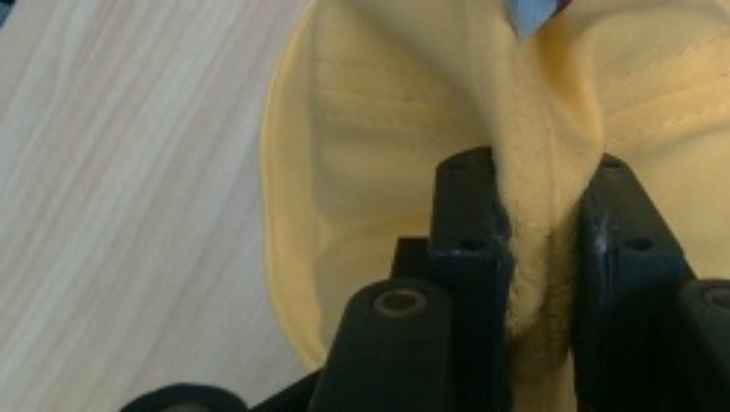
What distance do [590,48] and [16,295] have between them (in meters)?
0.275

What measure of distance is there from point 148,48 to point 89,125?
4.1 cm

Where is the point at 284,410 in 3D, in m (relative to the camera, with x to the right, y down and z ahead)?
(-0.008, 0.021, 0.070)

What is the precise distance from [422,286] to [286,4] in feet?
0.634

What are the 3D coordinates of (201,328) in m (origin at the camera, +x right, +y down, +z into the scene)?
(-0.063, 0.048, 0.268)

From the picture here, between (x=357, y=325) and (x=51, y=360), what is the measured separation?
10.37 inches

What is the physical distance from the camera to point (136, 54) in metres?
0.271

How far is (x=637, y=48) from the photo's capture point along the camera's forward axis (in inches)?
4.51

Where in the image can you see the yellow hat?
(434,125)

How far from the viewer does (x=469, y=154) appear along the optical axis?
11.5 centimetres

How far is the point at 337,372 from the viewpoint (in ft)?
0.210

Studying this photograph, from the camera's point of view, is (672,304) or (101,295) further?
(101,295)

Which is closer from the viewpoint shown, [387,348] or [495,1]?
[387,348]

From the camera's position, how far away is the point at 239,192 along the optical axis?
0.258 metres

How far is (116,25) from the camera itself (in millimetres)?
274

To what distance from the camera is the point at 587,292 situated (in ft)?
0.271

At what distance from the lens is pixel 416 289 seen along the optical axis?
7.7cm

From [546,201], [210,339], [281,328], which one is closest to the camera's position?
[546,201]
